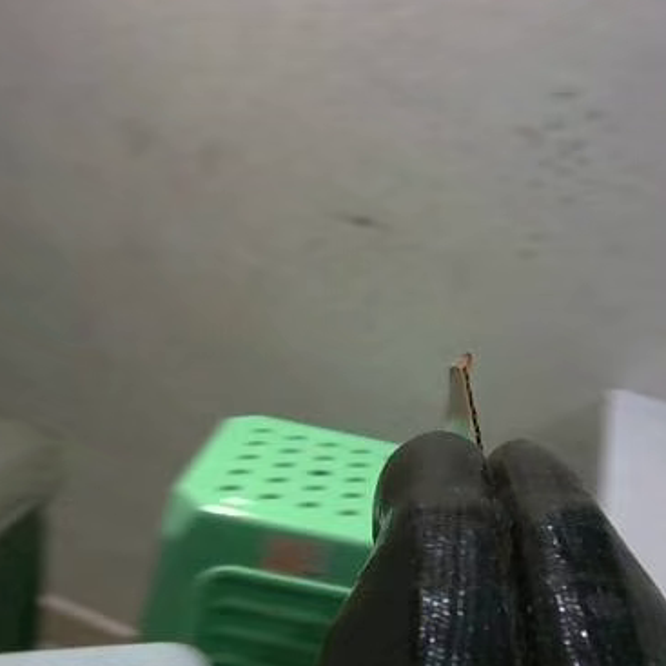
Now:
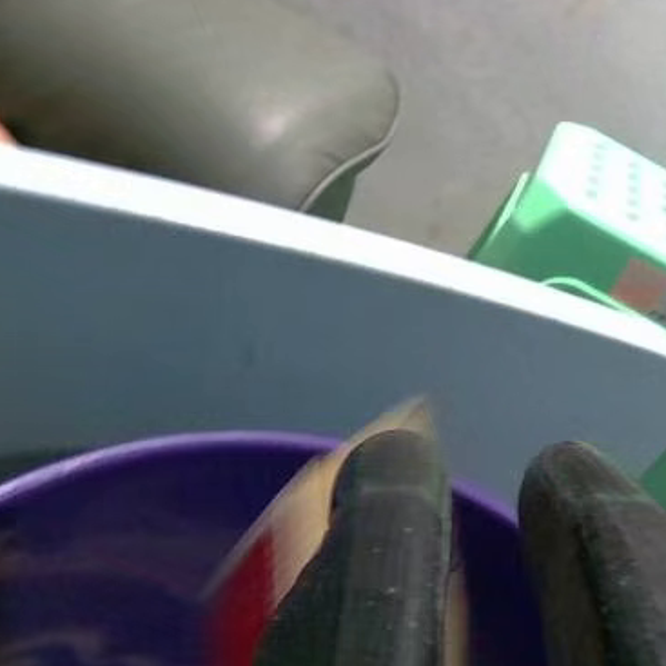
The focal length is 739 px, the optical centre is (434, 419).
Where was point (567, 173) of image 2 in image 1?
[207, 475]
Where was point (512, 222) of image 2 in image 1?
[166, 532]
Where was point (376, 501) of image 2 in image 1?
on the gripper
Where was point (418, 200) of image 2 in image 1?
[165, 496]
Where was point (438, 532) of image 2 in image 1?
on the gripper
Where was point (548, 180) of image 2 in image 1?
[187, 489]
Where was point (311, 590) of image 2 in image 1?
on the gripper
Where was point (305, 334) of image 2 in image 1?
out of view
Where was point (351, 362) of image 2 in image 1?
out of view
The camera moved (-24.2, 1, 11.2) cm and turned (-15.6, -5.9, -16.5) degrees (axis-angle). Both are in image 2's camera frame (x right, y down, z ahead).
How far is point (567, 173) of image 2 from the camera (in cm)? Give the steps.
Same point in image 1: (207, 475)
Lens distortion: small
With the camera's turn undone = (207, 475) rotated by (15.6, 5.9, 16.5) degrees = (305, 219)
Shift in x = 305 - 567 = -262 px
Pixels from centre = 305 - 434 = -129 px
Depth = (focal length × move right - pixels from centre × move ahead) / shift = (739 × (-24.2) - (-129) × 11.2) / (-262) = (-17883.8 - (-1444.8)) / (-262) = -16439 / (-262) = 62.7 cm
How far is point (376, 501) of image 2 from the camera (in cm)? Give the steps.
Same point in image 1: it moves with the camera, so can't triangulate
Depth by eye ≈ 7.5 cm
